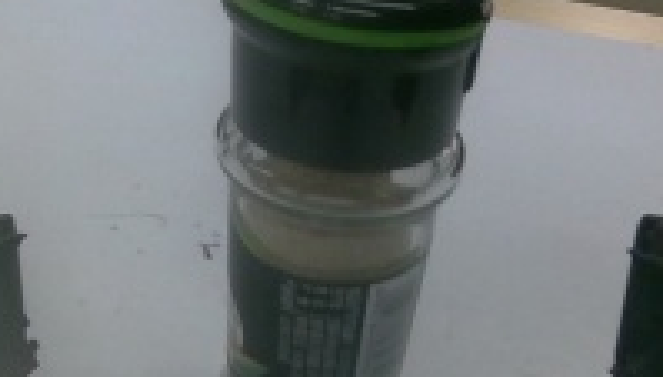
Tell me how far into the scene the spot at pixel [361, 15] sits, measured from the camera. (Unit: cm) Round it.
10 cm
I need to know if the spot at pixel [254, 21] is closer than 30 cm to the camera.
yep
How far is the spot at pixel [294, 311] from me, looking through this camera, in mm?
128 mm
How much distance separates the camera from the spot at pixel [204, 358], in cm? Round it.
18 cm
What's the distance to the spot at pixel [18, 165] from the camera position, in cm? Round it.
24 cm
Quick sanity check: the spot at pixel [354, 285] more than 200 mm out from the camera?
nope
